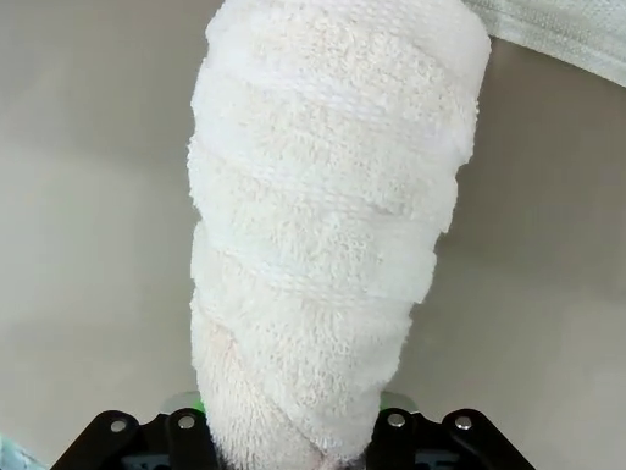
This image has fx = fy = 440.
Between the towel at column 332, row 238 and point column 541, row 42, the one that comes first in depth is the towel at column 332, row 238.
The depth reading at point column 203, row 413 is 98 millimeters.
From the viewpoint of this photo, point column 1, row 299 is 232 millimeters away.
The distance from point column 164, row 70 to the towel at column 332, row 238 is 126 millimeters.
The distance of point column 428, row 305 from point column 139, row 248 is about 130 millimeters.
